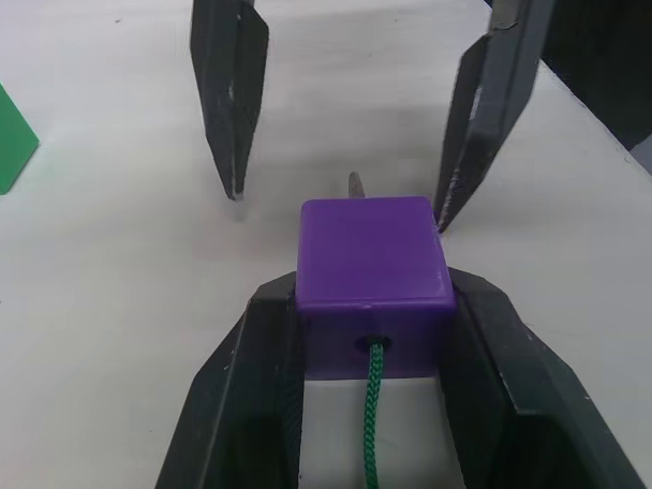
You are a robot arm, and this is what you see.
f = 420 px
What's the distance between the purple block at column 374, row 277 and the surface at column 401, row 65?
a) 30 centimetres b) 14 centimetres
Answer: b
Which is at a greater distance from the camera, the surface at column 401, row 65 or the purple block at column 374, row 277?
a) the surface at column 401, row 65 b) the purple block at column 374, row 277
Answer: a
Which is further into the scene, the surface at column 645, row 178 or the surface at column 367, row 301?
a) the surface at column 367, row 301 b) the surface at column 645, row 178
Answer: b
I want to know how far the surface at column 159, row 260 is from the camera.
a) 12 centimetres b) 18 centimetres
Answer: a
depth check: the surface at column 152, row 300 vs the surface at column 354, row 159, which is farther
a) the surface at column 354, row 159 b) the surface at column 152, row 300
Answer: a
Could you work out the distance between the surface at column 354, row 159 and the surface at column 645, row 178?
a) 9 centimetres b) 17 centimetres
Answer: a
Estimate how far from the lens the surface at column 71, row 426 is.
a) 9 centimetres b) 35 centimetres c) 18 centimetres
Answer: a
